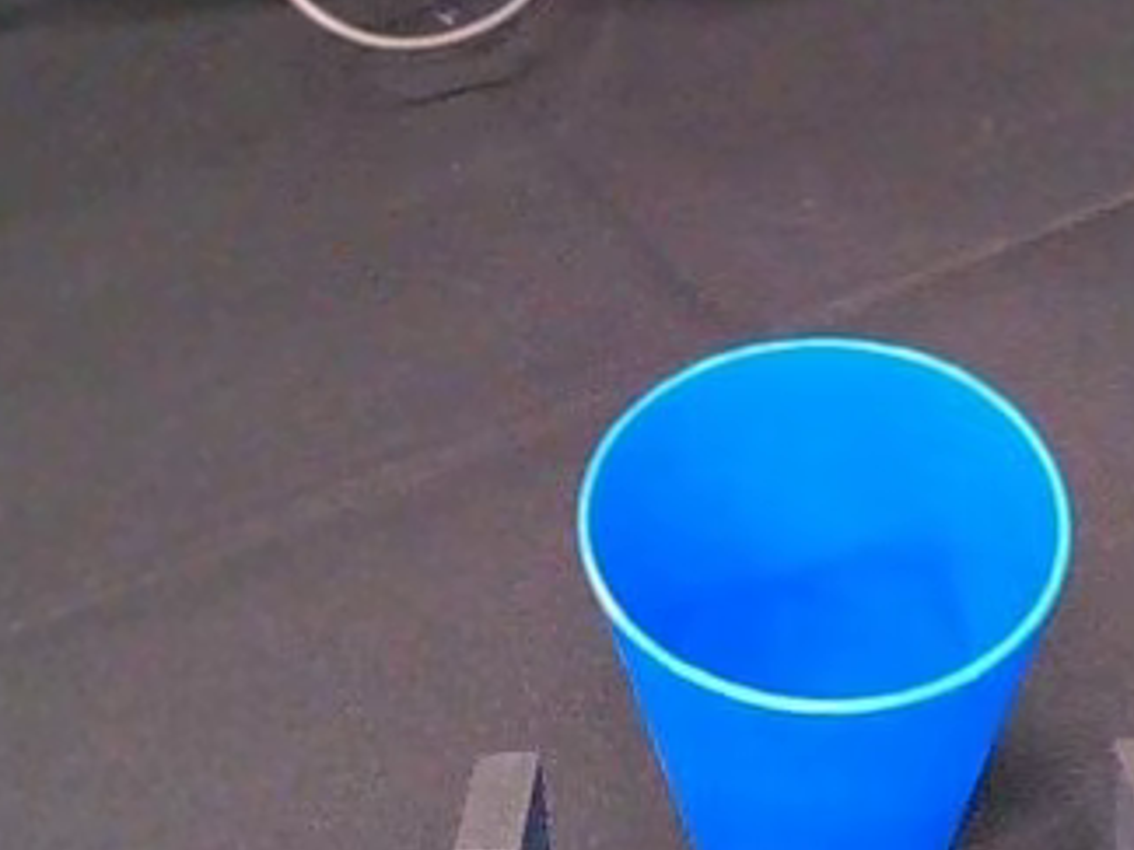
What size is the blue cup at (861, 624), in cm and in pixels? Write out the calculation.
Real size: about 8.0 cm
Edges: (757, 348), (947, 849)
Apparent size = sqrt((947 - 757)^2 + (849 - 348)^2) = 536 px
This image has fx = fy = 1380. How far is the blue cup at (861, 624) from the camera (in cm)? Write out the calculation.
Distance from the camera = focal length * real size / apparent size = 1380 * 8.0 / 536 = 20.6 cm
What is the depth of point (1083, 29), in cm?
42.4
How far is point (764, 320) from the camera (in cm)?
33.2
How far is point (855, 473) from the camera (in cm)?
21.7
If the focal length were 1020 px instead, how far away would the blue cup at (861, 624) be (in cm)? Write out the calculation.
Distance from the camera = focal length * real size / apparent size = 1020 * 8.0 / 536 = 15.2 cm
